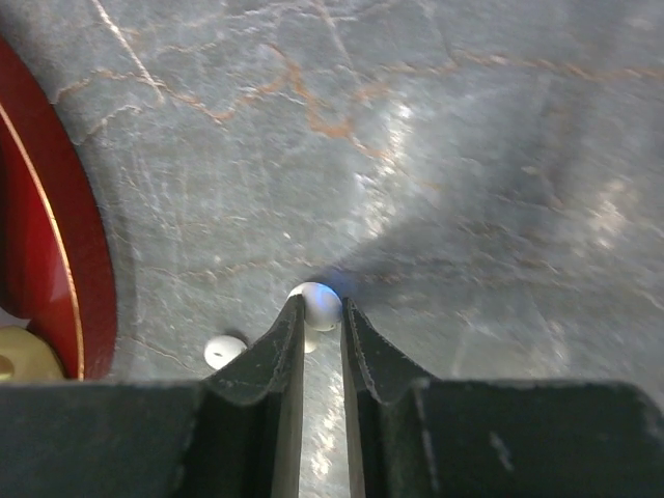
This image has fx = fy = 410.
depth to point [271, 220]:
6.2 in
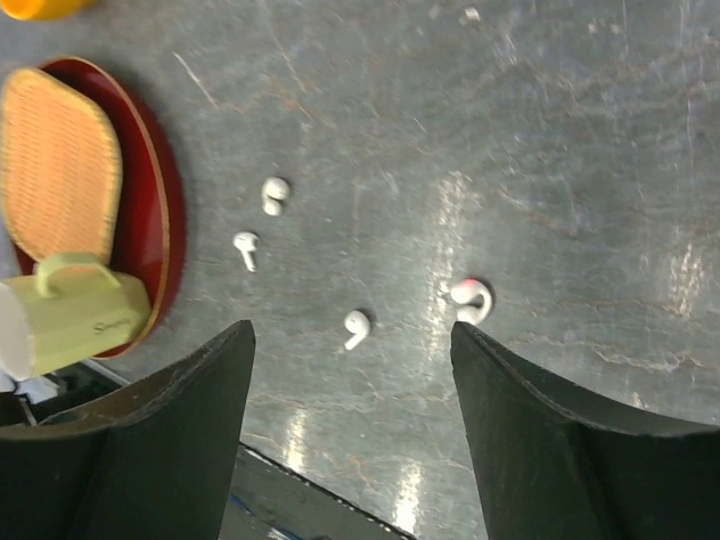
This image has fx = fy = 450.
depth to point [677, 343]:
8.8 in
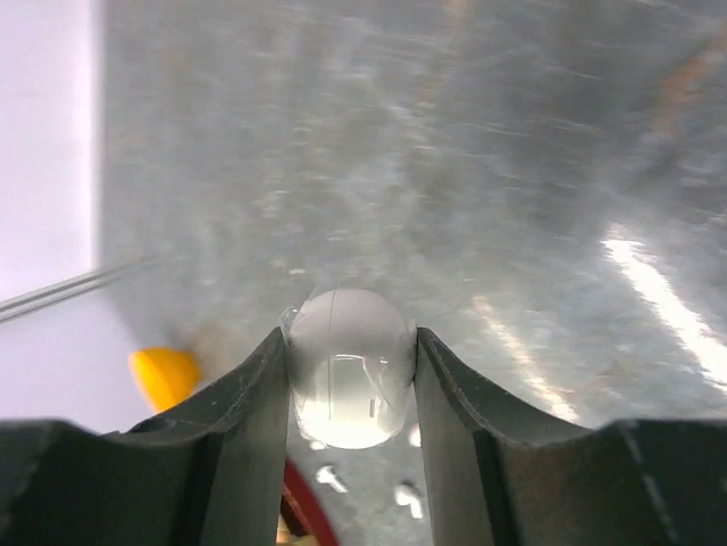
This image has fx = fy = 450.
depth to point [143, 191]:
21.2 in
